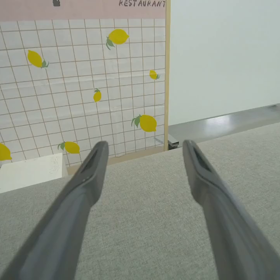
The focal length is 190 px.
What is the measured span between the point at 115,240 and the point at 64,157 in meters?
0.649

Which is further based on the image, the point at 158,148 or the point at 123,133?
the point at 158,148

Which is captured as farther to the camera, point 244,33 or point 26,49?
point 244,33

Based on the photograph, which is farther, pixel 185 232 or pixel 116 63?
pixel 116 63

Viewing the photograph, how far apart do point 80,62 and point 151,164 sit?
0.501 meters

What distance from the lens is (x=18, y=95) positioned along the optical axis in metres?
0.613

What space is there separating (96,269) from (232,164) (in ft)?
0.756

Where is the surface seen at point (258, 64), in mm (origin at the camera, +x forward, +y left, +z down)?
(1140, -730, -468)

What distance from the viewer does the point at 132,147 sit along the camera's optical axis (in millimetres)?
859

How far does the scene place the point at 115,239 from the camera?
0.186 metres

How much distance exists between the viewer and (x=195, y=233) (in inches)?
7.37

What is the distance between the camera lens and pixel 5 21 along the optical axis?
1.698ft

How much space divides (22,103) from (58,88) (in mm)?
129

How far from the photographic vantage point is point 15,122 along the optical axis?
25.39 inches

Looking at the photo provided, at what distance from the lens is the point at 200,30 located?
92.4 centimetres

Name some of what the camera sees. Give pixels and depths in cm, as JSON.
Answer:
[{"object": "white box", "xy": [27, 173], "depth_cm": 65.0}, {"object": "lemon-patterned tiled wall", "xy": [27, 85], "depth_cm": 60.9}, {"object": "white rolling board", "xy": [237, 55], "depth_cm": 105.7}]

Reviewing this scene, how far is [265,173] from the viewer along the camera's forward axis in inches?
10.42

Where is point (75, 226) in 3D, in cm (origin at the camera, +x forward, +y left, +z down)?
(6.8, 2.3, 3.1)
